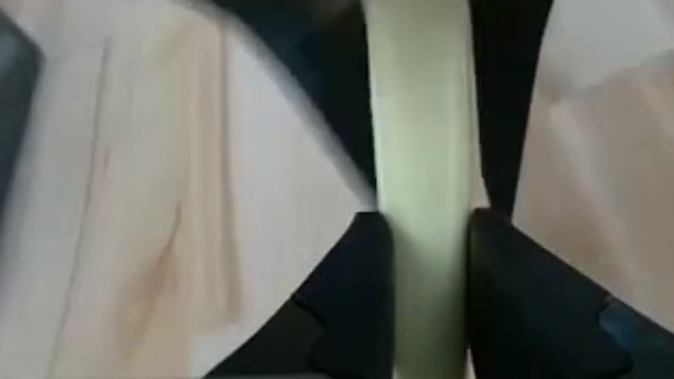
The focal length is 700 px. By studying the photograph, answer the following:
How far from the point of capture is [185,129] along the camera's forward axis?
0.28 m

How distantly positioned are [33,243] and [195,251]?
9.1 cm

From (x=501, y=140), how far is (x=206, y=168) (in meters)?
0.16

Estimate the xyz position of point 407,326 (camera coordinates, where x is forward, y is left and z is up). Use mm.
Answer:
(97, -10, -19)

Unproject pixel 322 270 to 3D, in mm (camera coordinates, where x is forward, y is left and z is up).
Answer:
(85, 2, -10)

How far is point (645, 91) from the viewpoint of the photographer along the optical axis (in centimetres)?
19.0

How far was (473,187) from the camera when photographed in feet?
0.34

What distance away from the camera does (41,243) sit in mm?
292

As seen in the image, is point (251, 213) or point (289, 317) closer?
point (289, 317)

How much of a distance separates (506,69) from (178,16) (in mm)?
239

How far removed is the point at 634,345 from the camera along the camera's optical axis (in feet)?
0.21

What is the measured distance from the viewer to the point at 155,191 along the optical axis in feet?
0.90

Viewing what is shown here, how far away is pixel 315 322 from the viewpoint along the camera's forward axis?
0.234 ft

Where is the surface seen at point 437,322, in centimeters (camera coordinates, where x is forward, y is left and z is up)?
(9.7, -1.4, -1.8)

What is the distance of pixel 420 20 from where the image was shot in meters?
0.10

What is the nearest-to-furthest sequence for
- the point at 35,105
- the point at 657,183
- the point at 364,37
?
the point at 364,37
the point at 657,183
the point at 35,105

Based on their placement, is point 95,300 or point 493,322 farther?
point 95,300

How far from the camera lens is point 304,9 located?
0.12 m

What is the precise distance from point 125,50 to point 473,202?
269mm

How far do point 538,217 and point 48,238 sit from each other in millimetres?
202

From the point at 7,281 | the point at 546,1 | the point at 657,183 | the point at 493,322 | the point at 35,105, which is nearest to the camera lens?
the point at 493,322

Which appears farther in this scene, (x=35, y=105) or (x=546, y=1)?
(x=35, y=105)

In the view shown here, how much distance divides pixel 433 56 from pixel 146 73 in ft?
0.79
